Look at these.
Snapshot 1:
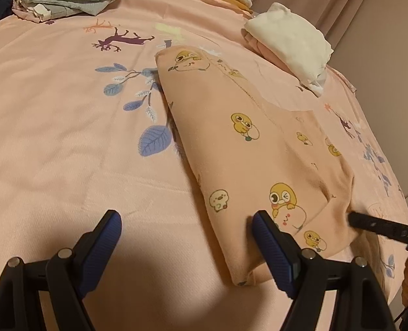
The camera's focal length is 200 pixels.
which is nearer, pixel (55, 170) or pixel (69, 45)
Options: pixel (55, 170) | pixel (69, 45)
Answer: pixel (55, 170)
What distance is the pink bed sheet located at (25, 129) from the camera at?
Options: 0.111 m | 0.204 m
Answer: 0.111 m
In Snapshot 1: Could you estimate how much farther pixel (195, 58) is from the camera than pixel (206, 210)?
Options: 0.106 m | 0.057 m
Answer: 0.057 m
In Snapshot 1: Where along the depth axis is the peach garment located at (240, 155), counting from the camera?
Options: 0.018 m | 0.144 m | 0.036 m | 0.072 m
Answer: 0.144 m
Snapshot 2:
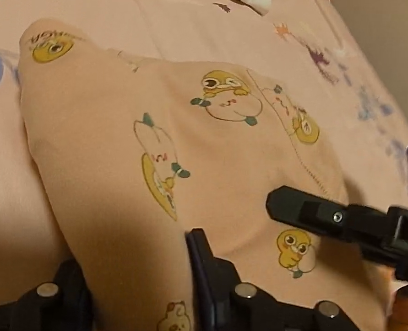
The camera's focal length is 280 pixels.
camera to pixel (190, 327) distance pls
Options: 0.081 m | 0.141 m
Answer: 0.081 m
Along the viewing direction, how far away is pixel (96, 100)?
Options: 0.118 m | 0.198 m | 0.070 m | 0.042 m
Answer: 0.118 m
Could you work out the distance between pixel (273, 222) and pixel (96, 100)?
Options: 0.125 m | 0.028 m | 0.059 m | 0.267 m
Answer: 0.125 m
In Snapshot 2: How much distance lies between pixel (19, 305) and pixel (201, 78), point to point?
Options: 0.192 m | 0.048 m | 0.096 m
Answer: 0.192 m
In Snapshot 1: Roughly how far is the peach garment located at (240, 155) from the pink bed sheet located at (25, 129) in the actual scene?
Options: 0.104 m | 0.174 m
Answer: 0.174 m
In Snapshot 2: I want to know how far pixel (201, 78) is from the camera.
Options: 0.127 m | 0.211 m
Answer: 0.211 m
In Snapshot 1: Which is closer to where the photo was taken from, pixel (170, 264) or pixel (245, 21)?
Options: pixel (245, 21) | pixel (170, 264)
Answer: pixel (170, 264)
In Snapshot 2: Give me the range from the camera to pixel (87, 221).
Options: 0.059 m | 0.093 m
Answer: 0.093 m
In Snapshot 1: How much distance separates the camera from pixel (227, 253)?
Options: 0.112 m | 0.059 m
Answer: 0.112 m
